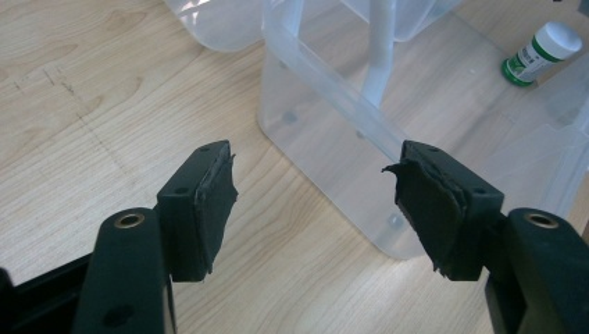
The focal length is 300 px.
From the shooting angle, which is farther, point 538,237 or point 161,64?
point 161,64

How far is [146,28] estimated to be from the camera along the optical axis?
0.271 metres

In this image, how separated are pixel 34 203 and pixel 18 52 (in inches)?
5.21

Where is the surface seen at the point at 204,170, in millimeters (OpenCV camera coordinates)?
(-26, 1, 86)

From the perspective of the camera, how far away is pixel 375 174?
0.577ft

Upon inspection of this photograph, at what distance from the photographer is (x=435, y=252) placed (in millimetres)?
87

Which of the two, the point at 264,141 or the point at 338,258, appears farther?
the point at 264,141

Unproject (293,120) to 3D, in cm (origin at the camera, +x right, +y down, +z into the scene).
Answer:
(-0.1, -3.2, 20.4)

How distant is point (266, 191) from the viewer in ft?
0.741

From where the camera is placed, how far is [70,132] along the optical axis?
216mm

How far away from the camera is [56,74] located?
0.769 feet

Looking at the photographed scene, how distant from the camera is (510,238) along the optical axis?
0.224ft

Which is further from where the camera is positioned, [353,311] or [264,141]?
[264,141]

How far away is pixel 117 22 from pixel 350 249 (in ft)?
0.914

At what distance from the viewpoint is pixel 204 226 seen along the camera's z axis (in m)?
0.078

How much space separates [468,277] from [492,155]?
0.820ft

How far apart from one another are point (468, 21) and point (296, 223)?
34.7cm
